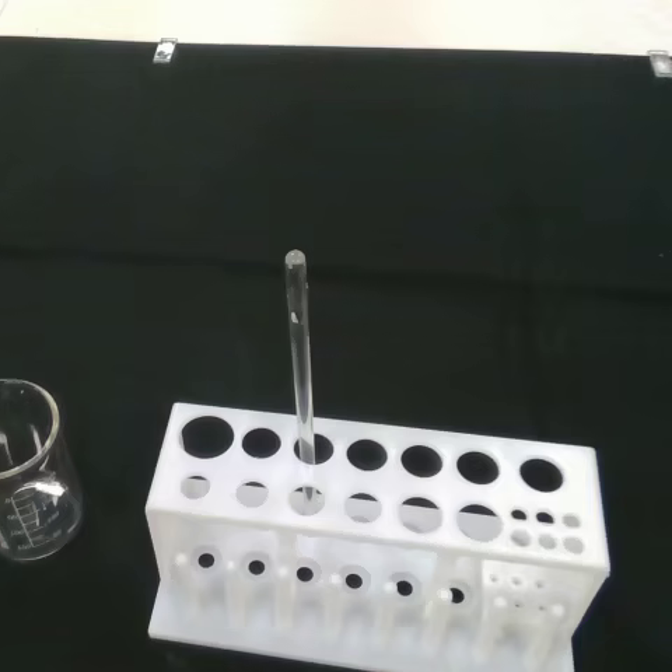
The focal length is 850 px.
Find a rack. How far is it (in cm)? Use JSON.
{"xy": [378, 539], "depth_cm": 42.3}
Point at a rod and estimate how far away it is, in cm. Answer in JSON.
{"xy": [301, 357], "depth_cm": 38.0}
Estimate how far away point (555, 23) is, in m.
0.930
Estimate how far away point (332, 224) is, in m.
0.716
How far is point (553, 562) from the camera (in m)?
0.409
